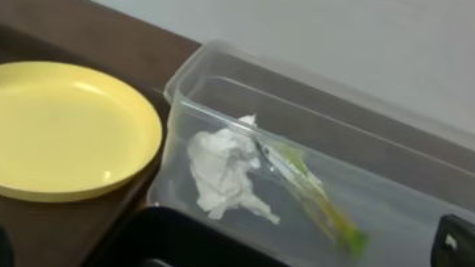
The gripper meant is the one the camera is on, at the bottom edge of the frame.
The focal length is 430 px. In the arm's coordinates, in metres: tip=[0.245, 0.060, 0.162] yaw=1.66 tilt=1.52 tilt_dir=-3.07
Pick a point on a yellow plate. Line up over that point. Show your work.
Yellow plate: pixel (46, 129)
Going straight down, the gripper lands: below the picture
Gap right in the picture ≈ -0.113 m
Gap up in the picture ≈ 0.249 m
Picture right, in the arm's axes = (cos(yaw), sin(yaw)) = (cos(1.66), sin(1.66)) = (-0.089, 0.996)
Picture up, in the arm's axes = (-sin(yaw), cos(yaw)) = (-0.996, -0.089)
Move = gap right * picture right + gap up * picture up = -0.113 * (-0.089, 0.996) + 0.249 * (-0.996, -0.089) = (-0.238, -0.135) m
Goal = tip + move = (0.245, 0.060) + (-0.238, -0.135) = (0.007, -0.075) m
Length of the move = sqrt((-0.238)^2 + (-0.135)^2) = 0.274 m
Lined up already (within 0.02 m)? 0.274 >= 0.02, so no
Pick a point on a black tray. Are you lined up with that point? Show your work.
Black tray: pixel (162, 246)
Going straight down, the gripper lands: below the picture
Gap right in the picture ≈ 0.002 m
Gap up in the picture ≈ 0.141 m
Picture right, in the arm's axes = (cos(yaw), sin(yaw)) = (cos(1.66), sin(1.66)) = (-0.089, 0.996)
Picture up, in the arm's axes = (-sin(yaw), cos(yaw)) = (-0.996, -0.089)
Move = gap right * picture right + gap up * picture up = 0.002 * (-0.089, 0.996) + 0.141 * (-0.996, -0.089) = (-0.141, -0.011) m
Goal = tip + move = (0.245, 0.060) + (-0.141, -0.011) = (0.104, 0.049) m
Length of the move = sqrt((-0.141)^2 + (-0.011)^2) = 0.141 m
Lined up (within 0.02 m)? 0.141 >= 0.02, so no
